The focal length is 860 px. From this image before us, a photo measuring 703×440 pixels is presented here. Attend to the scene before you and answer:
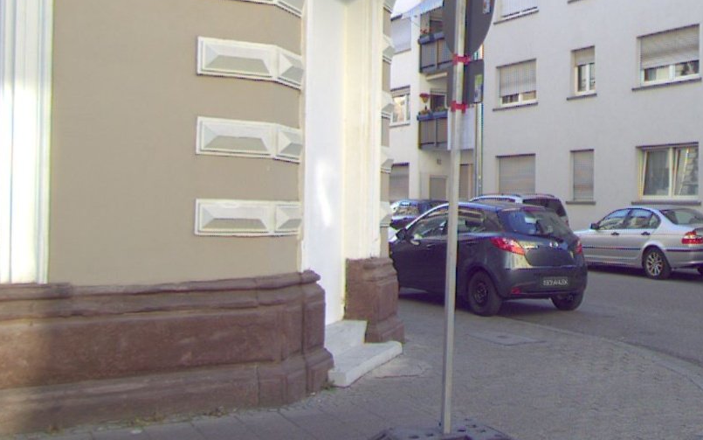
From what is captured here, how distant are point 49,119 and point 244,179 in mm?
1313

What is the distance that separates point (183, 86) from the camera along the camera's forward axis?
241 inches

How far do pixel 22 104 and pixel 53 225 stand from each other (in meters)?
0.75

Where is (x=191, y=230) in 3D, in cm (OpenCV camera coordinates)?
(-108, 6, 618)

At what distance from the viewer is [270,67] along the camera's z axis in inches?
251

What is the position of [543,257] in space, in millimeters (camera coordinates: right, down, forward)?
(2531, 476, 11106)

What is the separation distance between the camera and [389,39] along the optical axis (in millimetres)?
8606

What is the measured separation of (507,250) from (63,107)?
649cm

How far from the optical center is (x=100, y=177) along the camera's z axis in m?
5.94

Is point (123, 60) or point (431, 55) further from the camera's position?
point (431, 55)

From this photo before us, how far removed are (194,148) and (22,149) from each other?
1057 millimetres

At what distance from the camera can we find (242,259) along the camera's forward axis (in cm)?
632

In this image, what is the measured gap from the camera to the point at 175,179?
6.13 metres

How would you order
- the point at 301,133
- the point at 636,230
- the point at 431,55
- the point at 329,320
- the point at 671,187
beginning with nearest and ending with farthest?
1. the point at 301,133
2. the point at 329,320
3. the point at 636,230
4. the point at 671,187
5. the point at 431,55

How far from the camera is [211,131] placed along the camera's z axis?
617cm

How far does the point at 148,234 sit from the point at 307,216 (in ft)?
6.30

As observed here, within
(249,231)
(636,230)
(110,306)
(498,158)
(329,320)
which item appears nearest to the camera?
(110,306)

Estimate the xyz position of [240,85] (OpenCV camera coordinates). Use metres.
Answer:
(-0.78, -0.93, 6.34)

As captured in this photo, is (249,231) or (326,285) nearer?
(249,231)

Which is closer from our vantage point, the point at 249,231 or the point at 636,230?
the point at 249,231

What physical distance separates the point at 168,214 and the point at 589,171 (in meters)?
18.8

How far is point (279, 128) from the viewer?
652cm

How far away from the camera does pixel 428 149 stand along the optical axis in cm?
3241
